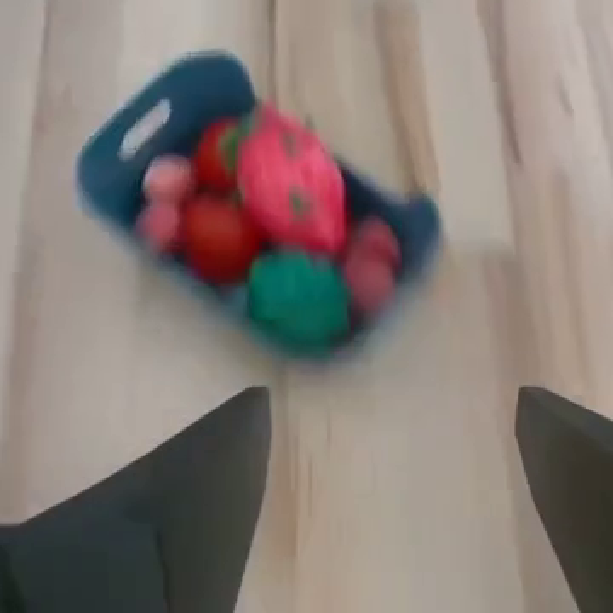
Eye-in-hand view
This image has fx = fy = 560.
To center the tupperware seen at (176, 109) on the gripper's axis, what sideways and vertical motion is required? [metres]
0.096 to the left, then 0.053 up

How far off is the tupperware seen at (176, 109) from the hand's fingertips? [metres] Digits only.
0.219

